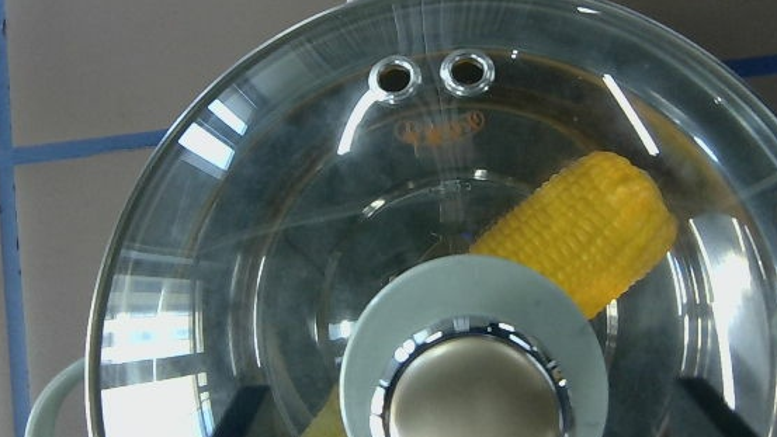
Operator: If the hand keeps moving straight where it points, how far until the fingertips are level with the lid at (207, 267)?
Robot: about 3.2 inches
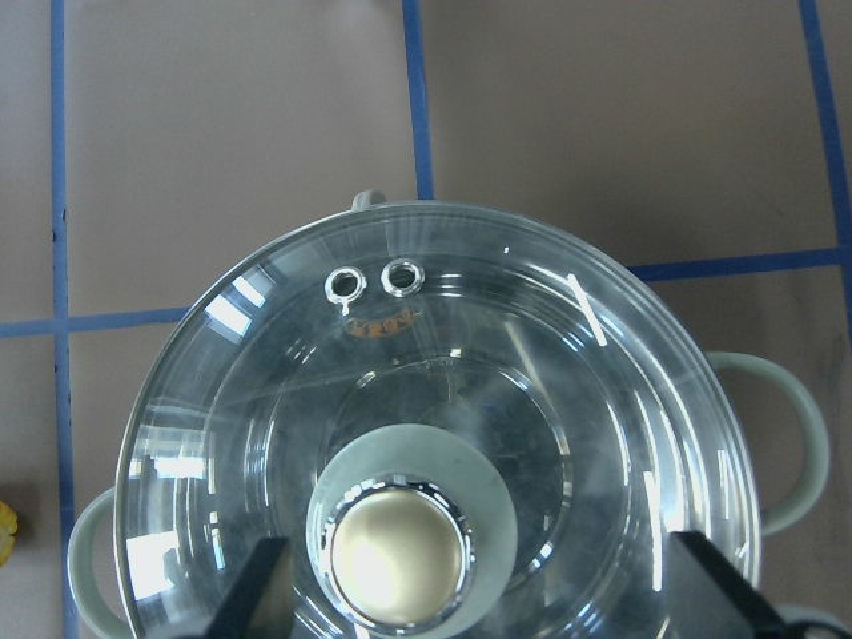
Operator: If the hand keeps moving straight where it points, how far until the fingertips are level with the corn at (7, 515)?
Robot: about 8.5 inches
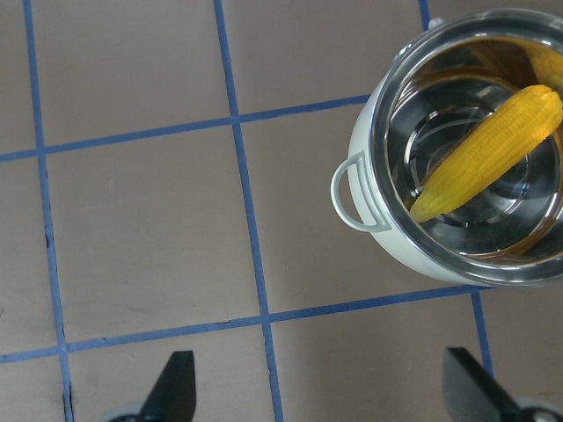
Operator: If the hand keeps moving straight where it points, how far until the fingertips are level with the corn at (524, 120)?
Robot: about 9.2 inches
